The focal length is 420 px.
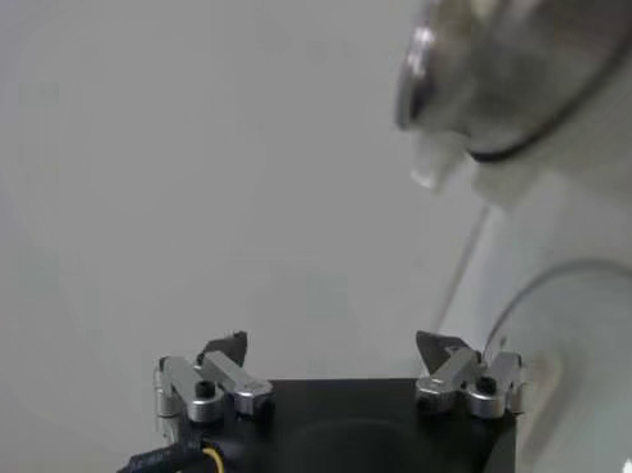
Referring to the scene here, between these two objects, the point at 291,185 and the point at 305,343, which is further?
the point at 305,343

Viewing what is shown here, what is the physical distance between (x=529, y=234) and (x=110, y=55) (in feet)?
2.03

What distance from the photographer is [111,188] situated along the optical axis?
0.64 meters

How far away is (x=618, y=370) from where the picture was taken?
12.92 inches

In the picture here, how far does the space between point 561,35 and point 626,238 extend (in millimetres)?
238

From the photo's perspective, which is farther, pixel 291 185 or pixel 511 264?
pixel 291 185

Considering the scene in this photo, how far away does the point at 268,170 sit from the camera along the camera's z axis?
25.08 inches

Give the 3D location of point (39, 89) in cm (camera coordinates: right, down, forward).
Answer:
(-40.7, -21.6, 61.2)

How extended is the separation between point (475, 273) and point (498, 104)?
0.41m

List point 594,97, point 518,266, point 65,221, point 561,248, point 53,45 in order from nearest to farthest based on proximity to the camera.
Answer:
point 594,97, point 561,248, point 518,266, point 53,45, point 65,221

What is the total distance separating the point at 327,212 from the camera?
650 millimetres

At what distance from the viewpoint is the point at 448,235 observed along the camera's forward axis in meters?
0.66

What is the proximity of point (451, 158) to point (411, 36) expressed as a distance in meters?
0.37

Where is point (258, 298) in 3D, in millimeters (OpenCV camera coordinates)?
(-93, 100, 678)

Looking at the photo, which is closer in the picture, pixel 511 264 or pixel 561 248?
pixel 561 248

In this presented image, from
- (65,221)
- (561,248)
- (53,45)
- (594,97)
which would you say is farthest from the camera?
(65,221)

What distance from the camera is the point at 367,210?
2.130 feet

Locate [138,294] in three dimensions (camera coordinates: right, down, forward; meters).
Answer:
(-0.287, 0.095, 0.678)

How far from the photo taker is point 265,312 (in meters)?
0.68

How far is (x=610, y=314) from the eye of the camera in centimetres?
35.5

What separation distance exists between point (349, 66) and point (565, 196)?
333 millimetres

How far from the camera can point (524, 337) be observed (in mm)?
456

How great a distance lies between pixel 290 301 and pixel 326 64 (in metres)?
0.36
